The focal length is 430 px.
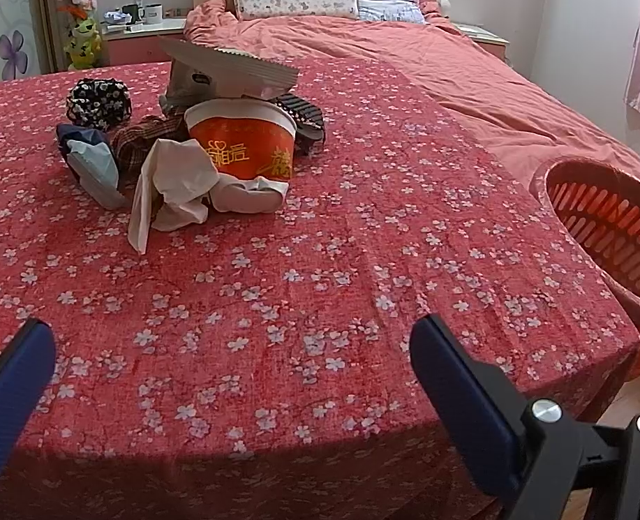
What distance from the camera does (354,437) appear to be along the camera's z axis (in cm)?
20.0

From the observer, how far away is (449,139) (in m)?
0.454

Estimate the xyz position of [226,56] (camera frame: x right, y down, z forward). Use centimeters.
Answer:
(-6.0, -13.8, 26.3)

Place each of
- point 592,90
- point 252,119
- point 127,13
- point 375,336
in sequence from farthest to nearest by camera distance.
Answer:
point 592,90
point 127,13
point 252,119
point 375,336

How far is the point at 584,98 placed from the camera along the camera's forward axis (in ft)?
8.136

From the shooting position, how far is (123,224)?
290mm

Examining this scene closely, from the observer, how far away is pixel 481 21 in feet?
8.347

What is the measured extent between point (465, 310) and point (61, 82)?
0.588 meters

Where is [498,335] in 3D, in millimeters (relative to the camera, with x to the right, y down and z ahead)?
(115, 49, 255)

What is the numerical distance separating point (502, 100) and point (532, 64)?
2089 millimetres

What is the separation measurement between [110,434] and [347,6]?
2.325m

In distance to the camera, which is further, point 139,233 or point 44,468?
point 139,233

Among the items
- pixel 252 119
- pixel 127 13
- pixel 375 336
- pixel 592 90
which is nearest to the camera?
pixel 375 336

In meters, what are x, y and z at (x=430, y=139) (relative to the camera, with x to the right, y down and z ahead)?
(0.123, -0.126, 0.446)

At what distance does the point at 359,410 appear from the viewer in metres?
0.210

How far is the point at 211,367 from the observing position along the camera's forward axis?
217mm

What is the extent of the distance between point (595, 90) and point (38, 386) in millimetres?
3243

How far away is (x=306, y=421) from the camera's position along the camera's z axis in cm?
20.3

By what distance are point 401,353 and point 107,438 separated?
0.162 metres

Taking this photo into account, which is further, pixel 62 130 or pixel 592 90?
pixel 592 90

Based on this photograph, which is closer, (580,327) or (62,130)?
(580,327)

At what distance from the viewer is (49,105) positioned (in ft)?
1.438

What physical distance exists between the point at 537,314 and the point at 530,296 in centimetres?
1.6
